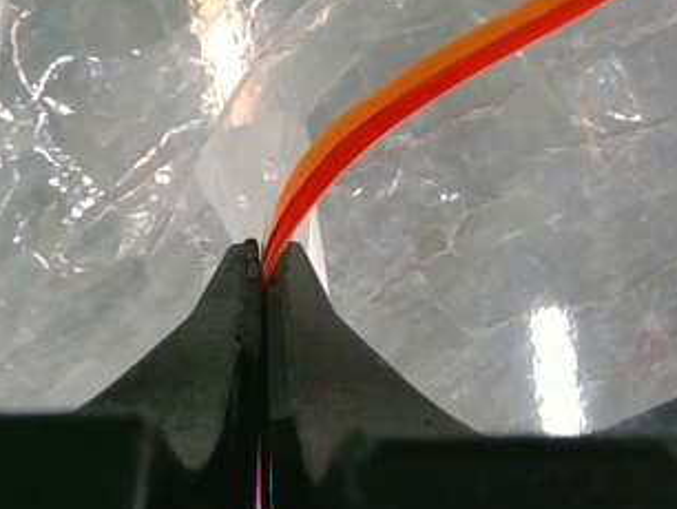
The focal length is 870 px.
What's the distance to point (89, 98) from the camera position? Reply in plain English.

The depth at point (89, 98) is 26.3 centimetres.

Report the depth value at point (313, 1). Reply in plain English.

From the viewpoint of this photo, point (313, 1) is 27.8 centimetres away.

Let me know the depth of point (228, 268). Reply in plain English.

The camera is separated from point (228, 268) by 13.3 centimetres.

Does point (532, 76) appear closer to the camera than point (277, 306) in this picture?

No

